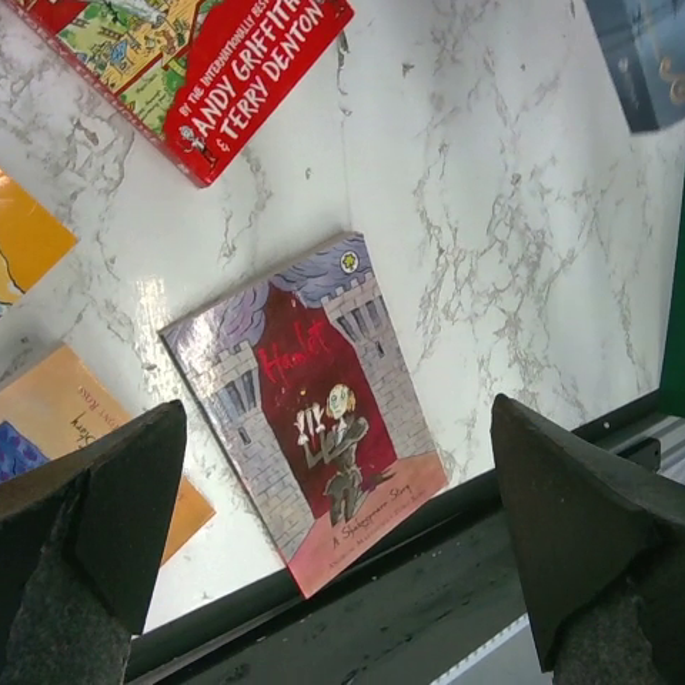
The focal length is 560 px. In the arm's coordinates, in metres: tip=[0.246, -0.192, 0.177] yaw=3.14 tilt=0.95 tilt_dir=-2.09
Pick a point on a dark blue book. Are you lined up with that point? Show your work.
Dark blue book: at (675, 53)
Spot straight below the gripper: (154, 357)
Offset right in the image ~ 0.140 m
Offset up in the image ~ 0.119 m
Image right, in the arm's axes = (cos(yaw), sin(yaw)) = (cos(3.14), sin(3.14)) = (-1.000, 0.002)
Image up, in the arm's axes = (-sin(yaw), cos(yaw)) = (-0.002, -1.000)
Move = offset right * image right + offset up * image up = 0.140 * (-1.000, 0.002) + 0.119 * (-0.002, -1.000) = (-0.140, -0.119) m
Goal = tip + move = (0.246, -0.192) + (-0.140, -0.119) = (0.106, -0.311) m
Distance to move = sqrt((-0.140)**2 + (-0.119)**2) = 0.184 m
Lined up (within 0.02 m)? 0.184 >= 0.02, so no
